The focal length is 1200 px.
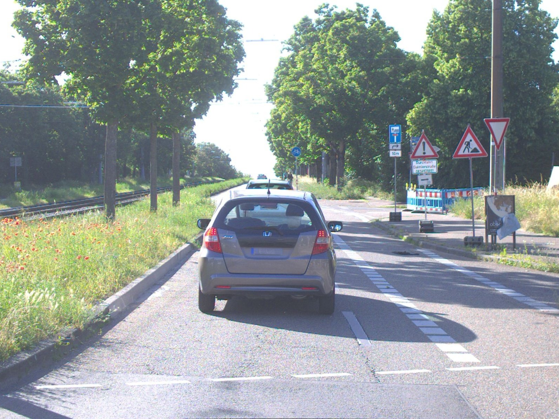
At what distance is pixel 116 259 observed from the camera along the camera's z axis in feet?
55.1

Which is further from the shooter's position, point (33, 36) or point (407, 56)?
point (407, 56)

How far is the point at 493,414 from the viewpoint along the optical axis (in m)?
8.55

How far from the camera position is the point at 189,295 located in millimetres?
16946

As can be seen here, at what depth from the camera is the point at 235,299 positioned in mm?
13692

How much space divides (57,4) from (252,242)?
15.7m

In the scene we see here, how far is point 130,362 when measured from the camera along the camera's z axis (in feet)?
35.2

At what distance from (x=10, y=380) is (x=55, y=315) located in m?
2.15

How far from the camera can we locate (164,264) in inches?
801

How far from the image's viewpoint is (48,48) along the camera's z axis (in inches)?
1088

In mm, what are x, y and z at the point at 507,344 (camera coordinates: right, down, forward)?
(2381, 1402, 12544)

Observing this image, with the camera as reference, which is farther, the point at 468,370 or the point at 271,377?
the point at 468,370

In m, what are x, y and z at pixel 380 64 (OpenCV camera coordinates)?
(5.93, -8.50, 70.46)

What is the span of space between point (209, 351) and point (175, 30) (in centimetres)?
2016

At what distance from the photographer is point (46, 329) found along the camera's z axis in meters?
10.9

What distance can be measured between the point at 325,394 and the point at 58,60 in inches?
781

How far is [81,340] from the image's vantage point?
11.1m

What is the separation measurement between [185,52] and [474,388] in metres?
22.1

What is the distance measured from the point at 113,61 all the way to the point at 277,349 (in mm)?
16483

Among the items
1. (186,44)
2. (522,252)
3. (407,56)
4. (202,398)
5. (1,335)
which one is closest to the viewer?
(202,398)

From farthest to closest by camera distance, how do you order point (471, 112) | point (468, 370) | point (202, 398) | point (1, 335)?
1. point (471, 112)
2. point (468, 370)
3. point (1, 335)
4. point (202, 398)

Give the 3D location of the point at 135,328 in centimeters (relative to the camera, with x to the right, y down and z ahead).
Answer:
(-158, 129, 1313)

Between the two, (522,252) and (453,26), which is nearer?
(522,252)
